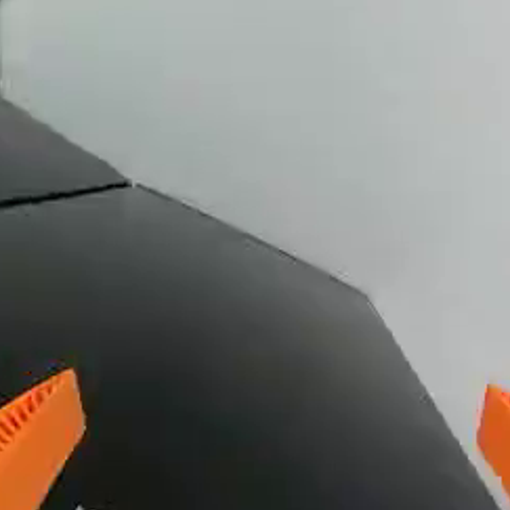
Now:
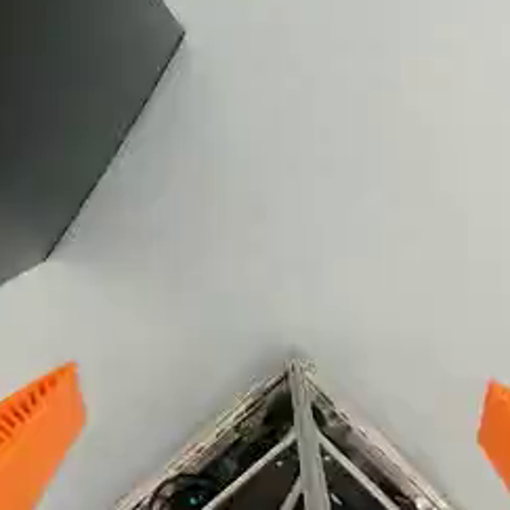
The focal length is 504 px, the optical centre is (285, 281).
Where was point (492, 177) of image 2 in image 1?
[461, 266]
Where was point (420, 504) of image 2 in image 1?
out of view
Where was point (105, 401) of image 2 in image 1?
out of view
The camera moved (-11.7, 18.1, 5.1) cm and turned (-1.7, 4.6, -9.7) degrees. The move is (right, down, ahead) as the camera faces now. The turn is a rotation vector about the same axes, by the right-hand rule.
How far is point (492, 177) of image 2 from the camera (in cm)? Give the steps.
In image 1: (461, 266)
Lens distortion: small
Without the rotation = (461, 266) rotated by (1.7, -4.6, 9.7) degrees = (418, 277)
Shift in y = 277 − 177 = 100 px
Pixels from centre = 277 − 281 = -4 px
Depth = (focal length × move down − pixels from centre × move ahead) ÷ shift = (504 × 18.1 − (-4) × 5.1) ÷ 100 = (9122.4 − (-20.4)) ÷ 100 = 9142.8 ÷ 100 = 91.4 cm
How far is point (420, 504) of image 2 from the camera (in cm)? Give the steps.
In image 1: out of view, so can't triangulate
Estimated depth ≈ 96.9 cm
